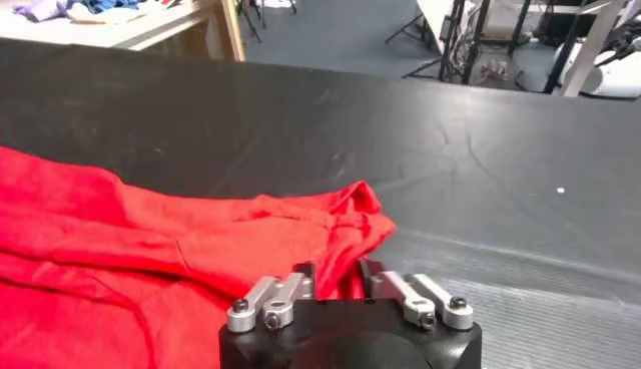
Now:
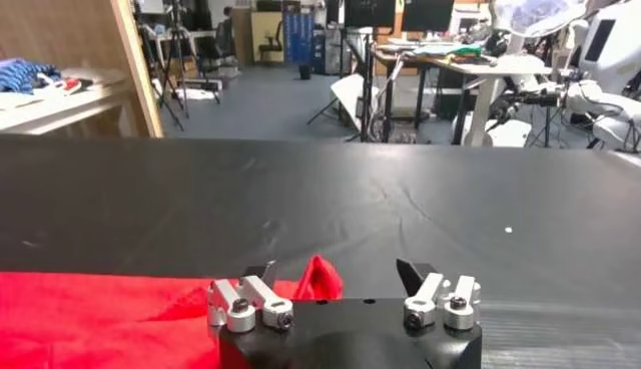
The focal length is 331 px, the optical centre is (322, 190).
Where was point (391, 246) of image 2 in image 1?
[441, 190]
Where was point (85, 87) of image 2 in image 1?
[178, 1]
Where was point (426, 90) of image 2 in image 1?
[532, 7]
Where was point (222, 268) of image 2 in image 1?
[296, 191]
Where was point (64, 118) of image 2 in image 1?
[161, 33]
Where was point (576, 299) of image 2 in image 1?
[602, 261]
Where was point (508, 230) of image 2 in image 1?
[560, 190]
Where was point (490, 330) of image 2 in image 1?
[511, 272]
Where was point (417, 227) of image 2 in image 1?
[470, 175]
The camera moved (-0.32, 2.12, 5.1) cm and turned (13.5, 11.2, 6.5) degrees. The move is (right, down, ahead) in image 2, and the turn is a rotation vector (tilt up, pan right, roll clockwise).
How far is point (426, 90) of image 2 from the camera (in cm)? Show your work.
Same point in image 1: (532, 7)
Lens distortion: small
Corrected for the turn = (532, 7) rotated by (-13.5, -11.2, -6.5) degrees = (422, 94)
Shift in x = 422 - 426 = -4 px, too small to triangulate
Depth ≈ 389.9 cm
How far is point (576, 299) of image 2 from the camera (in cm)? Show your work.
Same point in image 1: (602, 261)
Lens distortion: small
Corrected for the turn = (602, 261) rotated by (-13.5, -11.2, -6.5) degrees = (529, 305)
Shift in x = 529 - 576 = -47 px
Pixels from centre = 529 - 322 = 207 px
Depth = (focal length * move right - pixels from centre * move ahead) / shift = (331 * (-0.32) - 207 * 5.1) / (-47) = (-105.92 - 1055.7) / (-47) = -1161.62 / (-47) = 24.7 cm
